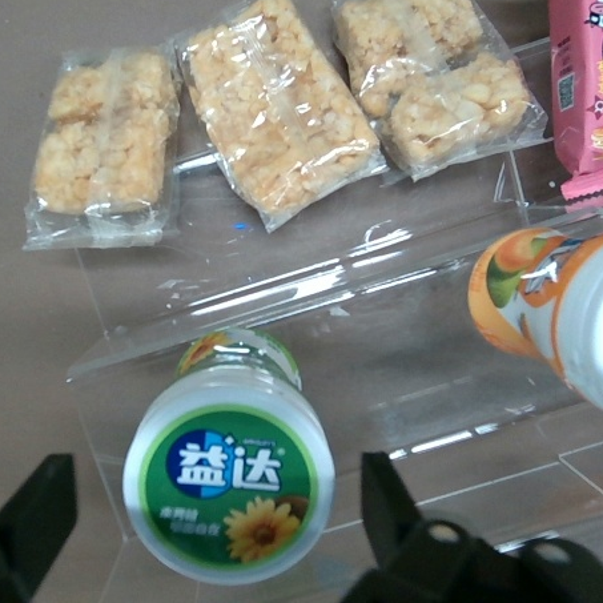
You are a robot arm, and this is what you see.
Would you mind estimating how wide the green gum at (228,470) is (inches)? 2.2in.
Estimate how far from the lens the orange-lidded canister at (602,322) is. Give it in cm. 12.7cm.
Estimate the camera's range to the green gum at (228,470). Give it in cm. 12.9cm.
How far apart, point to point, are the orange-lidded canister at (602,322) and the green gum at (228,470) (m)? 0.100m.
